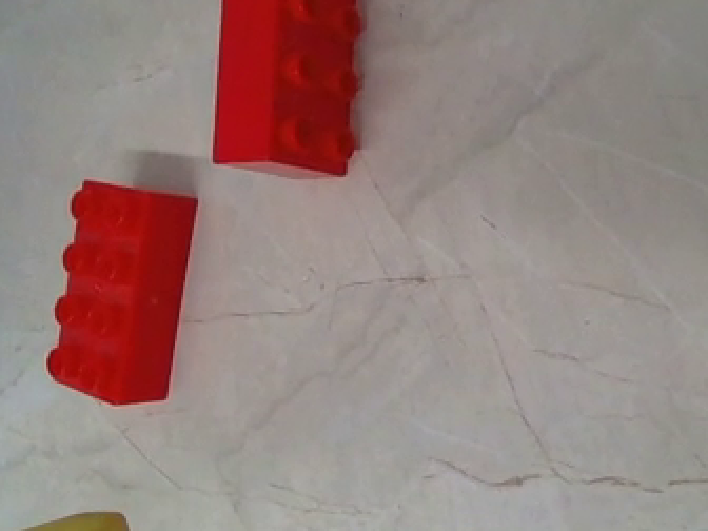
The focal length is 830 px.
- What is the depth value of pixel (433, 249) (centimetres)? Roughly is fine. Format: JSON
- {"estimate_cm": 21}
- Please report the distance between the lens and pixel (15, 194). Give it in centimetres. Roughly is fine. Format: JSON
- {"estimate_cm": 31}
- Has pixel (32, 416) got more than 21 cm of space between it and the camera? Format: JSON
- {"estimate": true}
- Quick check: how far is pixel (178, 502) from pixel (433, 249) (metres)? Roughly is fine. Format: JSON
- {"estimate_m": 0.12}
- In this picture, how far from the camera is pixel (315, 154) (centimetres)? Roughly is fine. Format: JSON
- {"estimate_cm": 21}
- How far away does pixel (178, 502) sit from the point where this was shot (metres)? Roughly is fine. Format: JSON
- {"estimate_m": 0.26}
